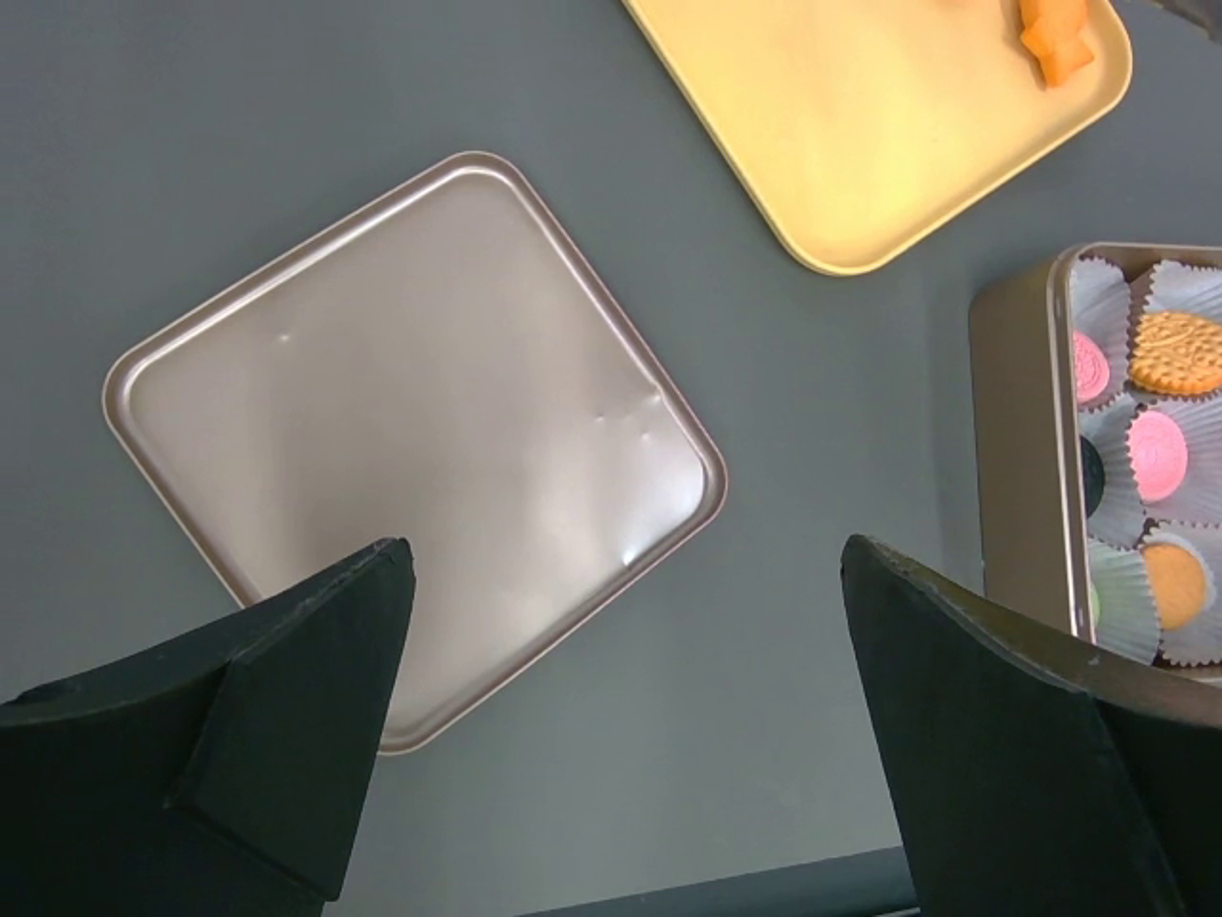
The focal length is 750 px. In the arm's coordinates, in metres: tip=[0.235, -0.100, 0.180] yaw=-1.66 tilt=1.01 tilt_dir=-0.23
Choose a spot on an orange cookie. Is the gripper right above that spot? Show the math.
Orange cookie: at (1177, 344)
Spot straight below the gripper: (548, 554)
Gap right in the picture ≈ 0.294 m
Gap up in the picture ≈ 0.097 m
Picture right, in the arm's axes = (cos(yaw), sin(yaw)) = (cos(-1.66), sin(-1.66)) = (-0.089, -0.996)
Picture up, in the arm's axes = (-sin(yaw), cos(yaw)) = (0.996, -0.089)
Move = gap right × picture right + gap up × picture up = 0.294 × (-0.089, -0.996) + 0.097 × (0.996, -0.089) = (0.070, -0.301) m
Goal = tip + move = (0.235, -0.100) + (0.070, -0.301) = (0.305, -0.401) m
Length of the move = √(0.070² + (-0.301)²) = 0.309 m
Lined up (within 0.02 m)? 0.309 ≥ 0.02, so no
